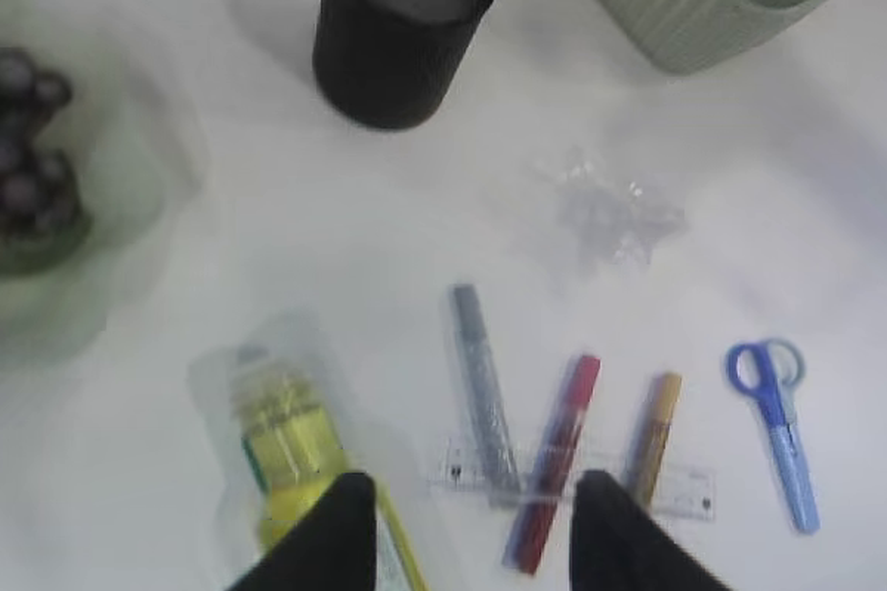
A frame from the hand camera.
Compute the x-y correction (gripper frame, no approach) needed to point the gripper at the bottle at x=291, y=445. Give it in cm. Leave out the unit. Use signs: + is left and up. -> (+7.9, -9.0)
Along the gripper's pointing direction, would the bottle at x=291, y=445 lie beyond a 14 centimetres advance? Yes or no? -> Yes.
